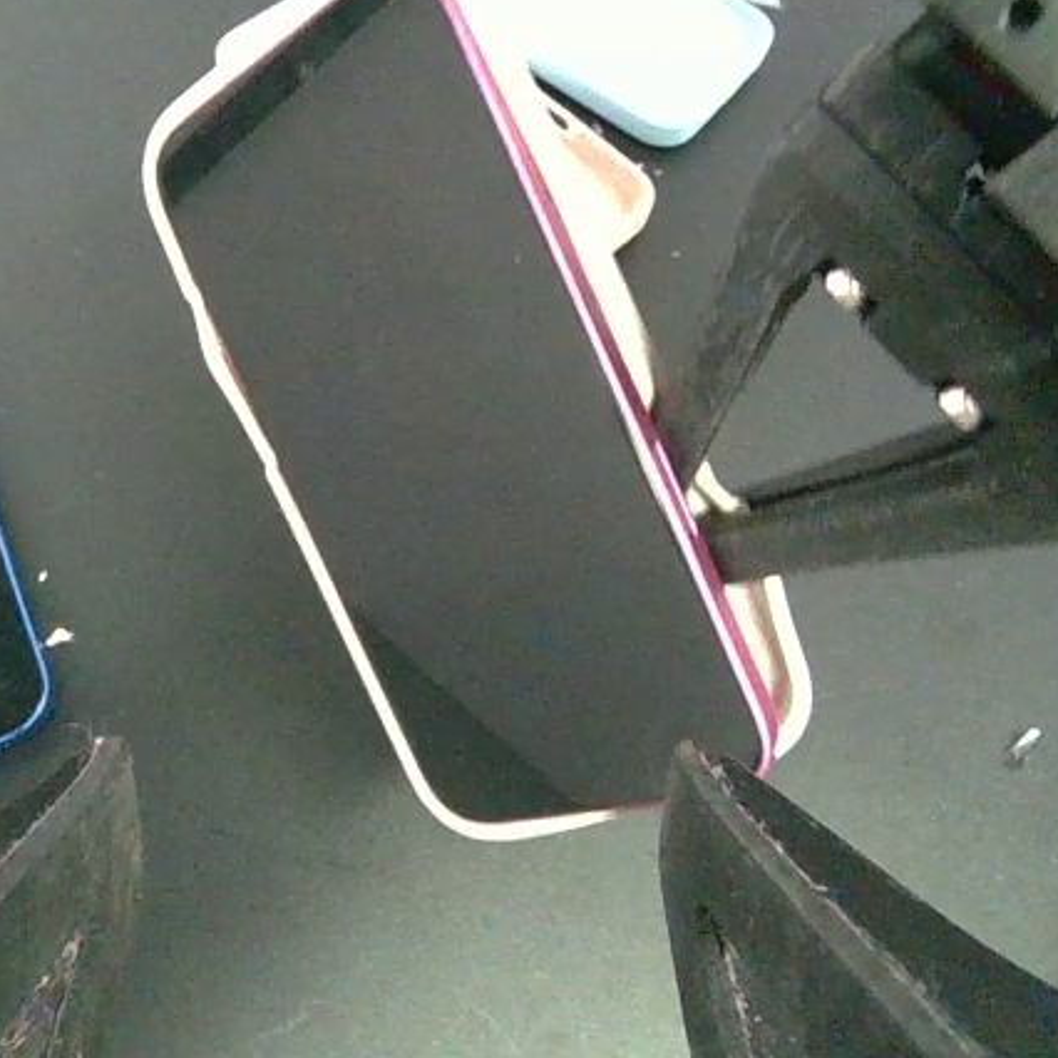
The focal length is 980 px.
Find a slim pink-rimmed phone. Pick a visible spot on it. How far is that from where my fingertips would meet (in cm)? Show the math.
Where the fingertips would meet: at (401, 806), depth: about 9.6 cm
Slim pink-rimmed phone: at (411, 336), depth: about 16.2 cm
Ahead = object depth - fingertip depth = 16.2 - 9.6 = 6.6 cm
Right of the fingertips: about 0.2 cm
Down from the fingertips: about -5.5 cm
Straight-line distance = sqrt(ahead^2 + right^2 + down^2) = sqrt(6.6^2 + 0.2^2 + (-5.5)^2) = 8.6 cm
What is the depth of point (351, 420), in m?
0.172
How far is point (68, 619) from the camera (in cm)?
25.6
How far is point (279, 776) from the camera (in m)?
0.242
